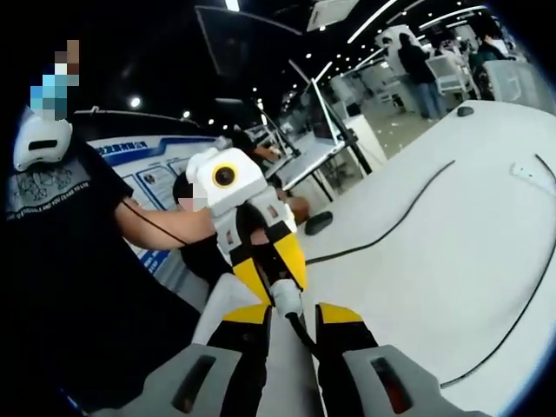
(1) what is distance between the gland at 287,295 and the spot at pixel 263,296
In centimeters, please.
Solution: roughly 2.1 centimeters
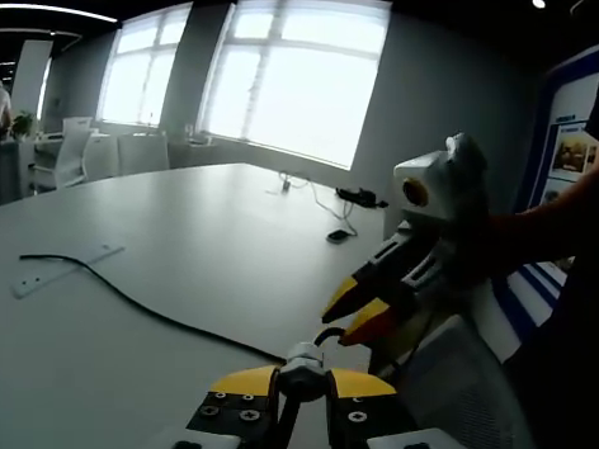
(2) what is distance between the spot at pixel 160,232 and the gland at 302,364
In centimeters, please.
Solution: roughly 67.3 centimeters
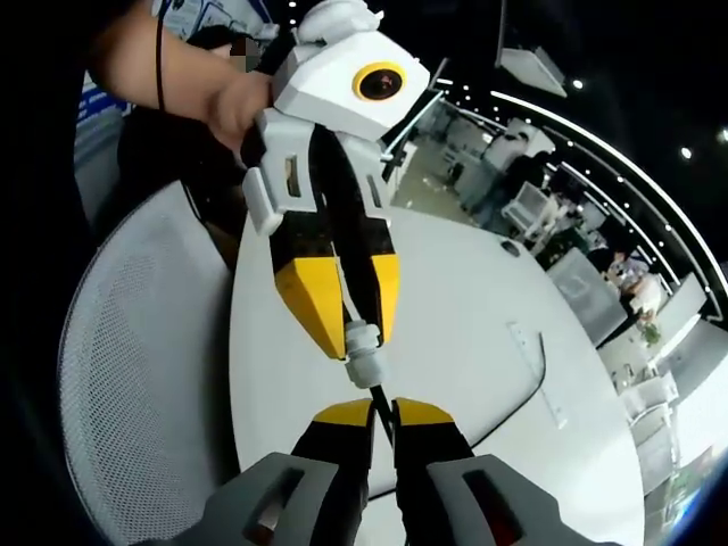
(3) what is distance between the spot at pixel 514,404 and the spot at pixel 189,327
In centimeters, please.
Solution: roughly 55.0 centimeters
